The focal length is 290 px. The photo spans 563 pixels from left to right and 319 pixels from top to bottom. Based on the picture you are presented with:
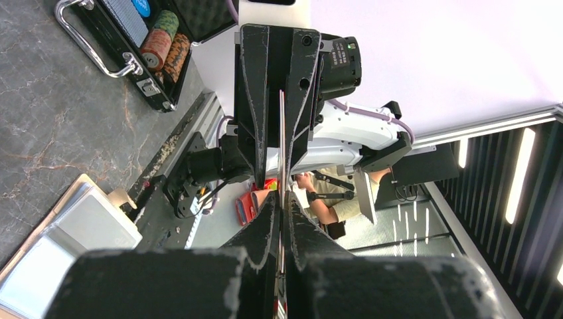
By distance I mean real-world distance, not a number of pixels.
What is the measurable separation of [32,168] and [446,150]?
1085mm

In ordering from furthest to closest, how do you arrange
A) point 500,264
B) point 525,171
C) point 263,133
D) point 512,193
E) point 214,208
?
point 500,264
point 512,193
point 525,171
point 214,208
point 263,133

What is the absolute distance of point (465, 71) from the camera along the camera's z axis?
75.1 cm

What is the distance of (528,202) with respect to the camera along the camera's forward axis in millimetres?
2908

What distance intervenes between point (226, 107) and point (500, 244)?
3.90m

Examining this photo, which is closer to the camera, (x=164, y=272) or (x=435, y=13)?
(x=164, y=272)

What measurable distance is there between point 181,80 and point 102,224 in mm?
310

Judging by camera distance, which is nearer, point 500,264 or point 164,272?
point 164,272

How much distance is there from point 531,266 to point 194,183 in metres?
3.87

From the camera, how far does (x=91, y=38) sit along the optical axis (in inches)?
14.57

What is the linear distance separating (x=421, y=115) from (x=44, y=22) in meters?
0.83

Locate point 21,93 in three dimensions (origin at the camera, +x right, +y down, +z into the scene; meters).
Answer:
(-0.254, -0.065, 0.274)

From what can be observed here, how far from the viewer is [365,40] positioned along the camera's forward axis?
699 mm

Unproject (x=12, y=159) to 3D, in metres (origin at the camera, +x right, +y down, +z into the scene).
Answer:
(-0.244, -0.001, 0.255)

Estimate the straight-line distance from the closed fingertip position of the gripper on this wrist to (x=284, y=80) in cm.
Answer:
12.0

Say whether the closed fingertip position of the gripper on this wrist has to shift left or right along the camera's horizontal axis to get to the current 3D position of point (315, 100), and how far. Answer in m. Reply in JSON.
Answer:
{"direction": "right", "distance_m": 0.026}

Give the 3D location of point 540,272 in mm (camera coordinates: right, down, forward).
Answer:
(2611, 1145, 2935)

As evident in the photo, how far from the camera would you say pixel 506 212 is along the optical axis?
10.368 ft

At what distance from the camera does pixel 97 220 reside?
306 mm

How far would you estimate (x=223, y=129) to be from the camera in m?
0.79

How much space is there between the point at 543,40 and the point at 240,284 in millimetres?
976

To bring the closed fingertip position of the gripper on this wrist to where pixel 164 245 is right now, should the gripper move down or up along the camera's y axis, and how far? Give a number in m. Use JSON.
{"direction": "down", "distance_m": 0.109}

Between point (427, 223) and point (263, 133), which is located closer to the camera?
point (263, 133)

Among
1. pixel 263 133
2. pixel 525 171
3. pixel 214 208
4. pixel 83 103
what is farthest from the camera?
pixel 525 171

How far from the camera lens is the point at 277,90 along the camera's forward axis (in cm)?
23.9

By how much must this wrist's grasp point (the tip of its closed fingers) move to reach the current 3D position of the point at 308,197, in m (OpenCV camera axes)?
(0.123, 0.180, 1.434)

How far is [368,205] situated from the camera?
115.2 cm
